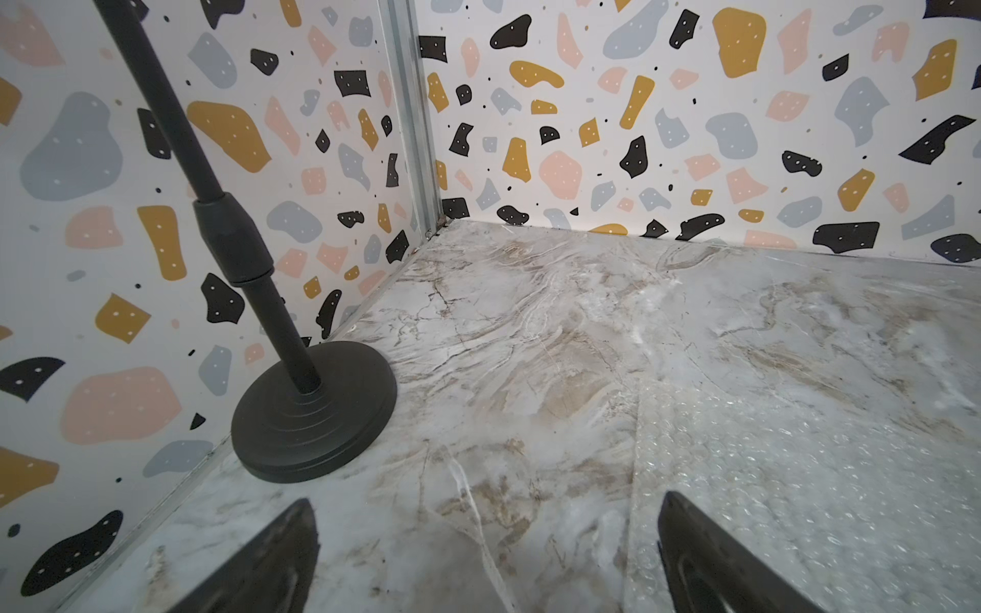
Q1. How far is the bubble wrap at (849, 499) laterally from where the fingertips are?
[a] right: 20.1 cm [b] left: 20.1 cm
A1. [a] right: 20.1 cm

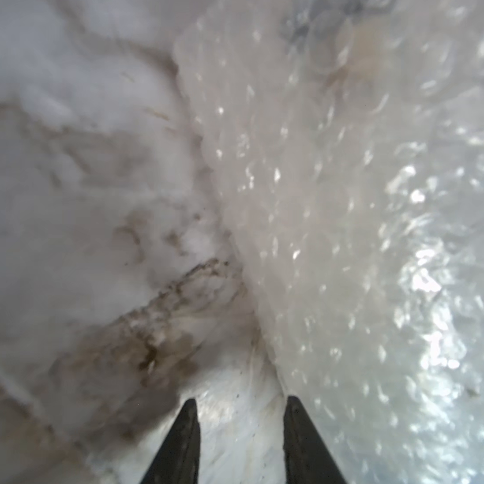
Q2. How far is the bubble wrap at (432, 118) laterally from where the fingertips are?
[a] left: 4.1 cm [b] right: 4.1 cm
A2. [b] right: 4.1 cm

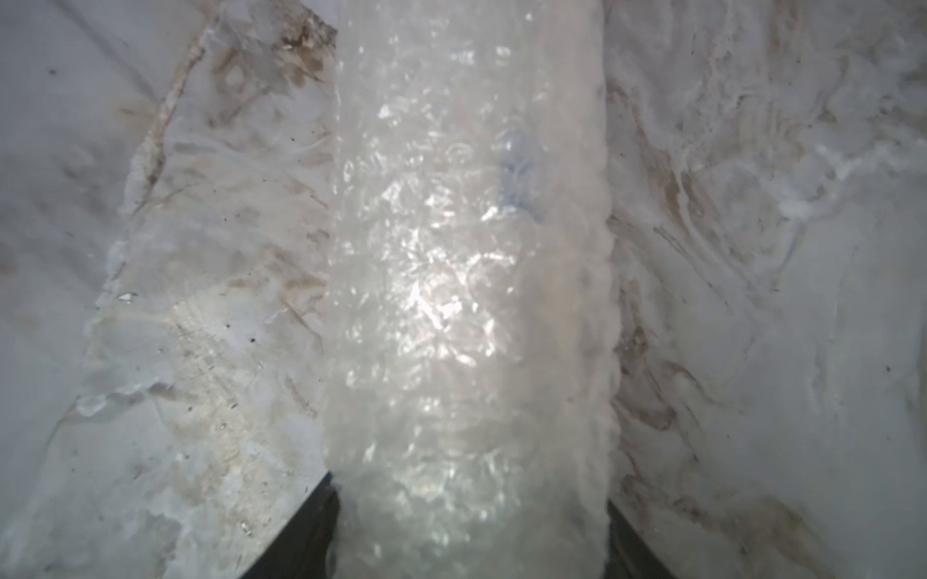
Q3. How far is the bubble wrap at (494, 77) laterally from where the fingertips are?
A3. Right: 0.7 cm.

